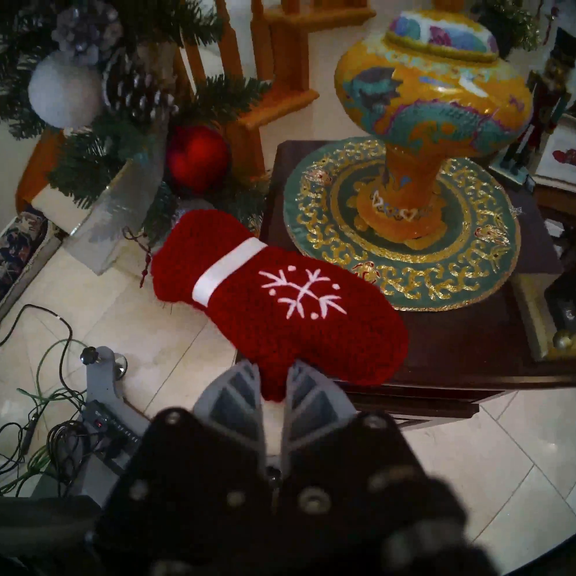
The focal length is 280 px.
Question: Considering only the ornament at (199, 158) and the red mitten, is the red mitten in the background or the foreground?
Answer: the foreground

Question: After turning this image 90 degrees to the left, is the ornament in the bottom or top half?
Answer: bottom

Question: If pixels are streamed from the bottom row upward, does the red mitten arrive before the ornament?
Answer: yes

